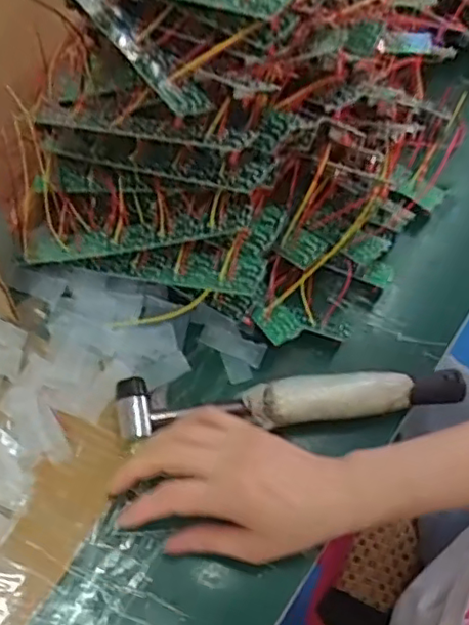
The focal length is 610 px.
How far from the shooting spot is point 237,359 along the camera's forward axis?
456 mm

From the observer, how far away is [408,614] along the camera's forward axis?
459mm

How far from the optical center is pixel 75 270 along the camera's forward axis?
0.462 metres

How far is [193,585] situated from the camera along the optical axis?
0.373 meters

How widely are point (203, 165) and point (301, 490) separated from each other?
8.31 inches

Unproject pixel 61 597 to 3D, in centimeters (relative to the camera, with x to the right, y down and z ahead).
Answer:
(-11.2, 18.3, 35.9)

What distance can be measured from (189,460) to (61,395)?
0.378 ft

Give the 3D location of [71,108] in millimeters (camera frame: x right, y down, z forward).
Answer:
(-112, -128, 464)

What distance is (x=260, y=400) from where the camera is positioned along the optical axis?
41.3 centimetres

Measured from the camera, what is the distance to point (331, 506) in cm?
36.0

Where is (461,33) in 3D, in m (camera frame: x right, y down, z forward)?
(0.178, -0.208, 0.590)

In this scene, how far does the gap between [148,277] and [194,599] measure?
221 mm

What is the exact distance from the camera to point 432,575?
1.601 feet

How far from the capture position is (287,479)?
0.356m

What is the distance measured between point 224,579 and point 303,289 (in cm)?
21.0

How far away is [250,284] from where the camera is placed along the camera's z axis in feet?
1.331

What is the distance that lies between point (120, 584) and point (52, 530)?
5.8 centimetres

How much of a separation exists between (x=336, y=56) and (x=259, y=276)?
0.452ft
